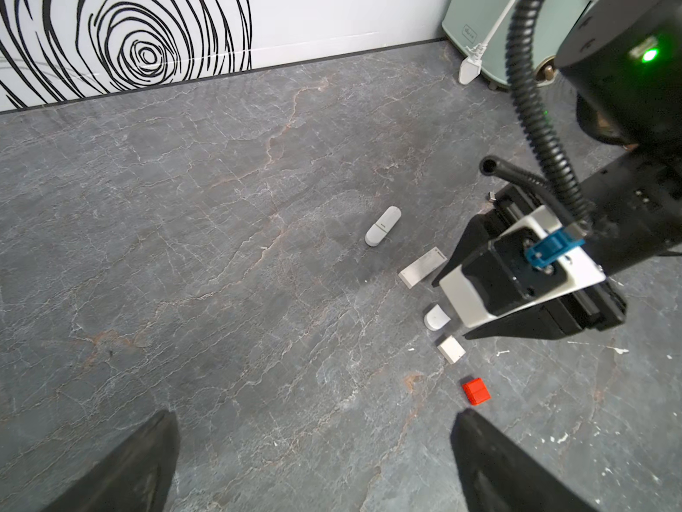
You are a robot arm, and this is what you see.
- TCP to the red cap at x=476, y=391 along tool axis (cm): 11.2
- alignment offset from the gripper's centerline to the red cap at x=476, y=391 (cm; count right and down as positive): [13.9, 12.2]
